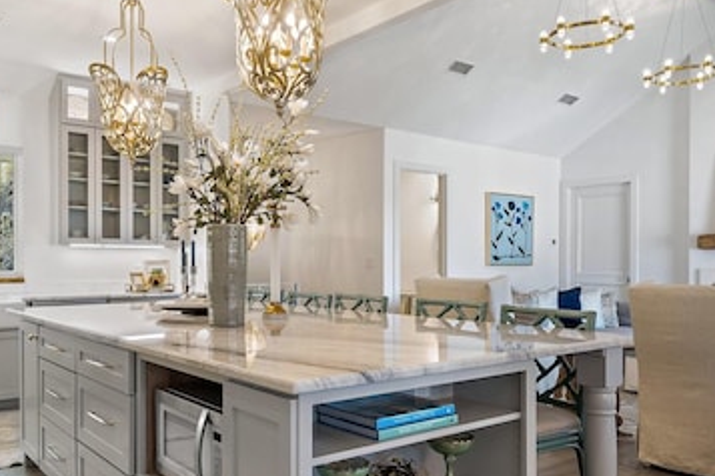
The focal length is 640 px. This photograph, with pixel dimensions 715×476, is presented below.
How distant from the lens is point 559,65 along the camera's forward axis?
24.3ft

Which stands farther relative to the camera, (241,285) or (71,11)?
(71,11)

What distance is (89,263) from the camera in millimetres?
5661

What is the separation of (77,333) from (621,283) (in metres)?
7.97

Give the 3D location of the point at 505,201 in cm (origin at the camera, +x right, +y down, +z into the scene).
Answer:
(187, -45, 851)

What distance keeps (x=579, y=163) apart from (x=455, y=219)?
8.39 feet

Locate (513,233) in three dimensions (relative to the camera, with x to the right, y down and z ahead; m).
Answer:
(2.00, -0.04, 8.59)

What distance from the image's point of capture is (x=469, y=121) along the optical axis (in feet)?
24.7

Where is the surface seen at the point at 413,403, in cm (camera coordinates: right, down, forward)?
(16, 49, 188)

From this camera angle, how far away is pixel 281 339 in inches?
84.2

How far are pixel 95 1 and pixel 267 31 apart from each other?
2.29 meters

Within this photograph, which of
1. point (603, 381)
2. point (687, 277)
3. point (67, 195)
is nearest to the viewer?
point (603, 381)

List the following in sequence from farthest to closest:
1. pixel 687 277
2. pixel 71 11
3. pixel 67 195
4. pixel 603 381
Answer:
1. pixel 687 277
2. pixel 67 195
3. pixel 71 11
4. pixel 603 381

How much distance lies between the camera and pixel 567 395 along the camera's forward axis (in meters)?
2.79

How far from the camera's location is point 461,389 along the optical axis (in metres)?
2.18

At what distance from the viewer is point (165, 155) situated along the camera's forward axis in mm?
5900

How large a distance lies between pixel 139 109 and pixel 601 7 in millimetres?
5229

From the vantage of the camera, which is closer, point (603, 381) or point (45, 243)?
point (603, 381)

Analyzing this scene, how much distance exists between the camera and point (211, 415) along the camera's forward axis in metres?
1.79

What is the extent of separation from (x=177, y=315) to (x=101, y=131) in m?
3.27

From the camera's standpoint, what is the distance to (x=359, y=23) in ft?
15.1

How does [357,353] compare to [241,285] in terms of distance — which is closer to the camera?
[357,353]

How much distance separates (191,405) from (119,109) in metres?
2.23
